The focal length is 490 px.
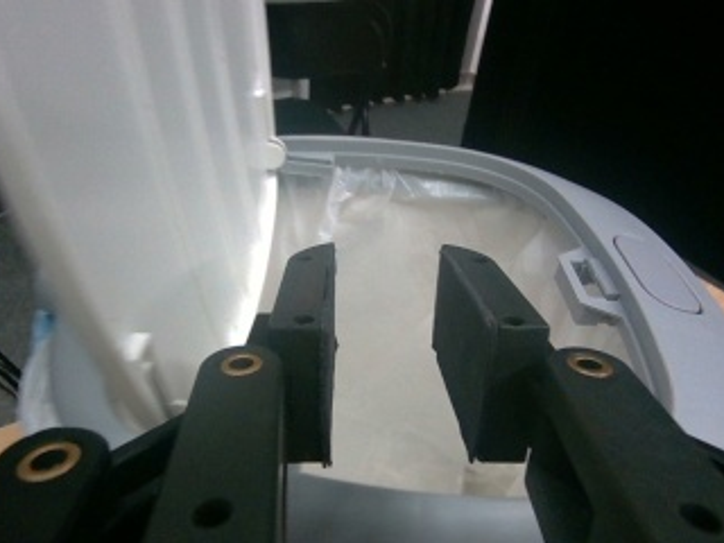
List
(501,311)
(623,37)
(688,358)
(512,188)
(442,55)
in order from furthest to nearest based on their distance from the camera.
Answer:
1. (442,55)
2. (623,37)
3. (512,188)
4. (688,358)
5. (501,311)

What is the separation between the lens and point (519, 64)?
1.364 m

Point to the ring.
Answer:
[643,295]

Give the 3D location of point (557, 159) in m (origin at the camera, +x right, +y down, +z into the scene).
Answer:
(0.596, -0.342, 1.522)

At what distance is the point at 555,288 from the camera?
0.670ft

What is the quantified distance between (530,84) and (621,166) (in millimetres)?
351

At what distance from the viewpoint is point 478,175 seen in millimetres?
238

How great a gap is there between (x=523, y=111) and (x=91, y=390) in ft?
5.020

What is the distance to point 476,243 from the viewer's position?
9.85 inches

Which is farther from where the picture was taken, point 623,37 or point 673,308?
point 623,37

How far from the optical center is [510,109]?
144.3 centimetres

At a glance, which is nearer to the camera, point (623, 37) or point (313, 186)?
point (313, 186)

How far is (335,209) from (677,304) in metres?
0.150

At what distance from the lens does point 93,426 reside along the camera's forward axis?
94mm

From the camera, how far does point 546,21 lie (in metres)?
1.300

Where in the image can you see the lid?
(111, 170)

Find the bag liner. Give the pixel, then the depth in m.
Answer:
(394, 216), 0.255 m

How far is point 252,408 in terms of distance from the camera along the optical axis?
62 mm

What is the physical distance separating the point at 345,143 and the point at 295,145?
2.4cm

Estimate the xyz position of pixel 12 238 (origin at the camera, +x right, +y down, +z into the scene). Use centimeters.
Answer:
(-112.0, -10.5, 151.7)
